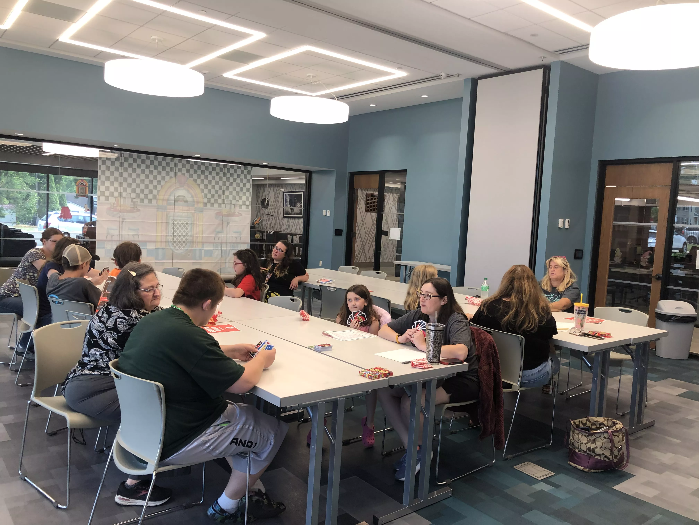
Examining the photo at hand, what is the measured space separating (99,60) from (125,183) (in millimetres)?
1872

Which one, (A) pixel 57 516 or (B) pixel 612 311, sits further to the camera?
(B) pixel 612 311

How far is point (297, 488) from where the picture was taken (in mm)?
2801

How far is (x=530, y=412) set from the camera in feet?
13.6

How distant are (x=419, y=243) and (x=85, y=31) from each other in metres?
5.52

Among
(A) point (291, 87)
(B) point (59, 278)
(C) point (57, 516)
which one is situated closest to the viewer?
(C) point (57, 516)

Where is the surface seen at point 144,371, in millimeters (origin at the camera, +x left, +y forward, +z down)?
(799, 2055, 423)

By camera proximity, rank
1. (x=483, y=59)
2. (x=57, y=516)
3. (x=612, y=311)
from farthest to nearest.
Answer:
(x=483, y=59) > (x=612, y=311) > (x=57, y=516)

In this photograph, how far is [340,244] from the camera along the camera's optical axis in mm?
10078

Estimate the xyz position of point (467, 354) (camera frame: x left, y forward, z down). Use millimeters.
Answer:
(-634, 2830, 491)

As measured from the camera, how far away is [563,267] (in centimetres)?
489

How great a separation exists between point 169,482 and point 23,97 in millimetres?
5982

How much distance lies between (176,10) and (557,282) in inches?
177

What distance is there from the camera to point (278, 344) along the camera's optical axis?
9.63 feet

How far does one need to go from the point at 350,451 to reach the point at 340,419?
3.64 ft

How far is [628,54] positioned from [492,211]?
3824mm

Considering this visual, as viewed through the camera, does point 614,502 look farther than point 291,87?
No

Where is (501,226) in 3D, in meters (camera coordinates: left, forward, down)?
(-1.99, 6.89, -0.47)

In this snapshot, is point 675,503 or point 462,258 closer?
point 675,503

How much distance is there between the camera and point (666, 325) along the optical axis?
605cm

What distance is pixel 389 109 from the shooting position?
30.1ft

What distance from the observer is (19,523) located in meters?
2.35

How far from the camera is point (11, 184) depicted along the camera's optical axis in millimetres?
7320
